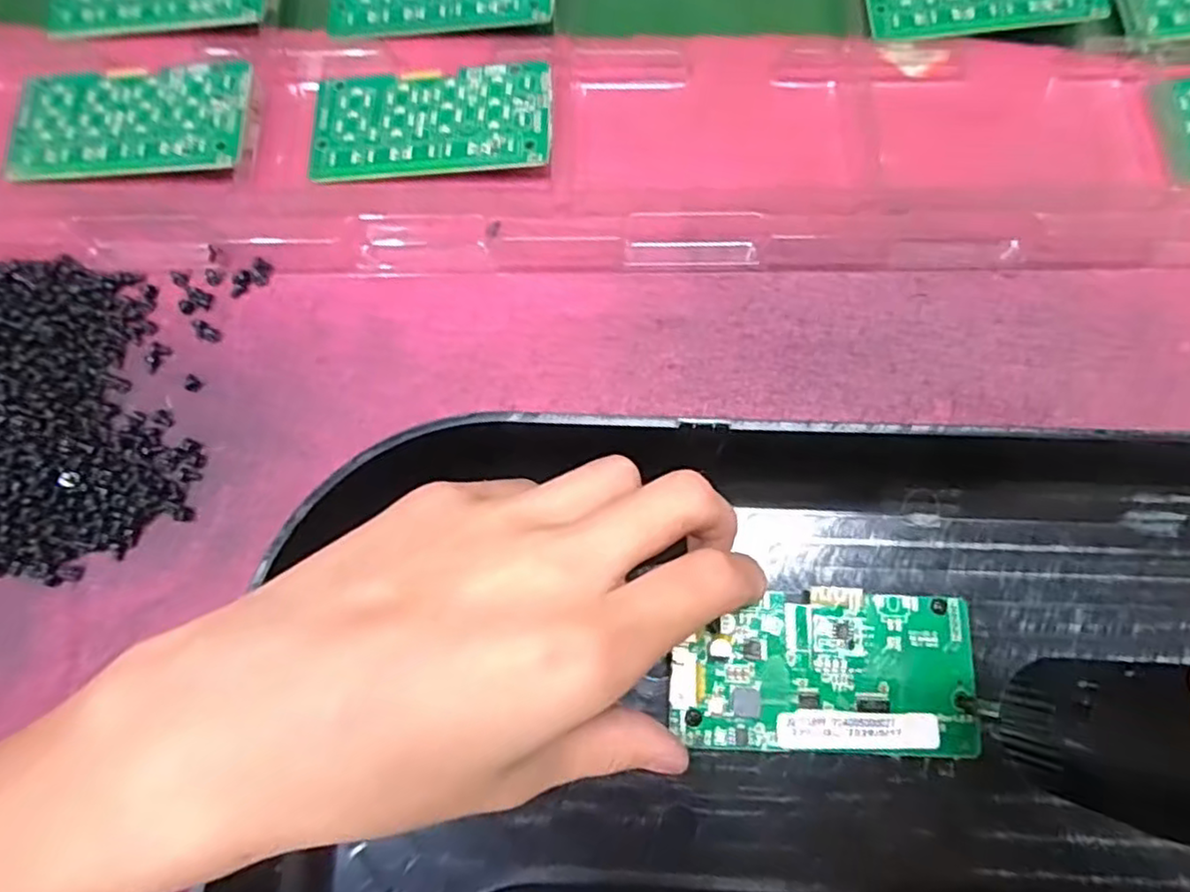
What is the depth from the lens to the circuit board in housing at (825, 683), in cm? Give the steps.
Edges: (670, 665), (974, 675)
Actual size across the view ≈ 9.5 cm
Size in pixels = √((974 − 670)² + (675 − 665)²) = 304 px
Focal length ≈ 690 px
Depth = focal length × actual size / size in pixels = 690 × 9.5 / 304 = 21.6 cm
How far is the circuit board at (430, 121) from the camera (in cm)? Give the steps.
Edges: (312, 132), (551, 113)
Actual size across the view ≈ 9.4 cm
Size in pixels = √((551 − 312)² + (132 − 113)²) = 240 px
Depth = focal length × actual size / size in pixels = 690 × 9.4 / 240 = 27.0 cm
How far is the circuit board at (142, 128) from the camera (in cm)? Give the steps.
Edges: (11, 129), (247, 114)
Actual size across the view ≈ 9.2 cm
Size in pixels = √((247 − 11)² + (129 − 114)²) = 236 px
Depth = focal length × actual size / size in pixels = 690 × 9.2 / 236 = 26.9 cm
